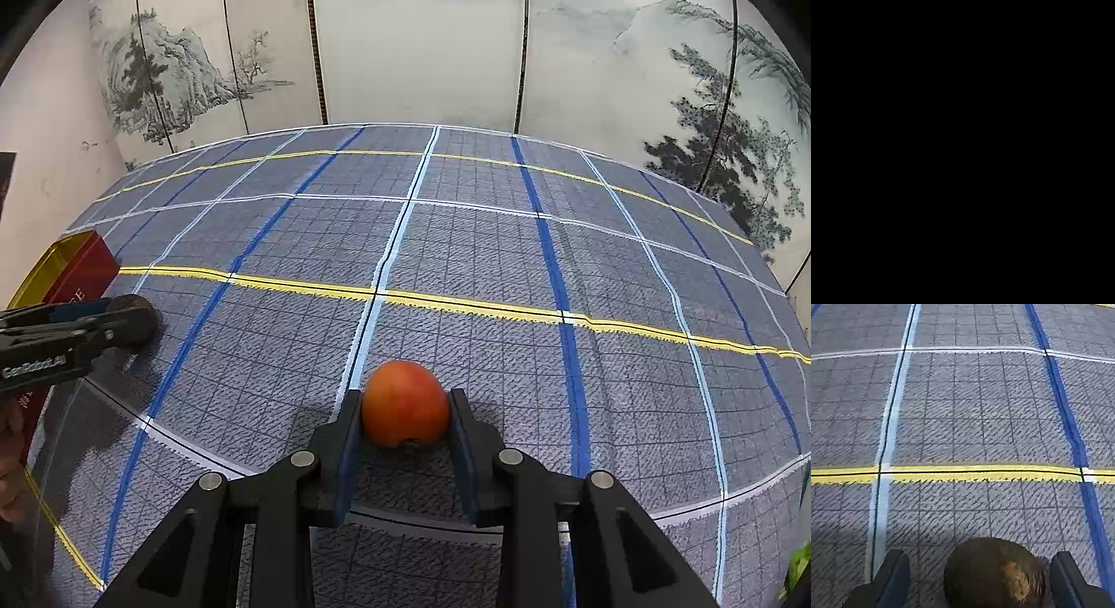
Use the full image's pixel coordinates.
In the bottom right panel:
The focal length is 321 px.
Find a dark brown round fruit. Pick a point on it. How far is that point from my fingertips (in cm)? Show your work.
Where the fingertips would meet: pixel (977, 557), depth ≈ 13.1 cm
Dark brown round fruit: pixel (996, 593), depth ≈ 10.4 cm
Ahead = object depth - fingertip depth = 10.4 - 13.1 = -2.7 cm
Right of the fingertips ≈ 0.6 cm
Down from the fingertips ≈ 0.6 cm
Distance = sqrt(ahead^2 + right^2 + down^2) = sqrt((-2.7)^2 + 0.6^2 + 0.6^2) = 2.8 cm
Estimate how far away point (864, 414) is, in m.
0.178
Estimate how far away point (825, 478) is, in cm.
15.3
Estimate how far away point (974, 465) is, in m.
0.162
